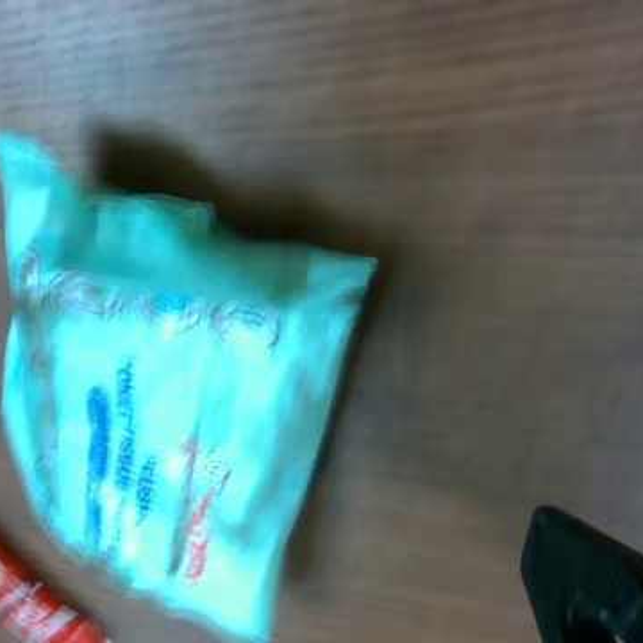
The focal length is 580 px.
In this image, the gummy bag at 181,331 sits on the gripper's left.
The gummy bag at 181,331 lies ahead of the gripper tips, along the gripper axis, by 1.0 inches.
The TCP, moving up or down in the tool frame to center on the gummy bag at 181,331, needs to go 1.0 inches up.
